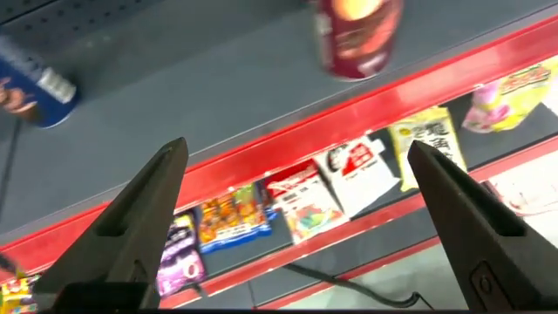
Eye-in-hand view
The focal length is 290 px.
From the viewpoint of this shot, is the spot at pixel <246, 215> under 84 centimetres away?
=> yes
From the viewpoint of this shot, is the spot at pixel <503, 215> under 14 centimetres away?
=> yes
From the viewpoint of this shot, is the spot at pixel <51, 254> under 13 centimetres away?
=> no
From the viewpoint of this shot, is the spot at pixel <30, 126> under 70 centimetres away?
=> yes
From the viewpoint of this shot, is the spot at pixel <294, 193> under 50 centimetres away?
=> no
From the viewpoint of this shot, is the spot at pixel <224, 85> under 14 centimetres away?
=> no
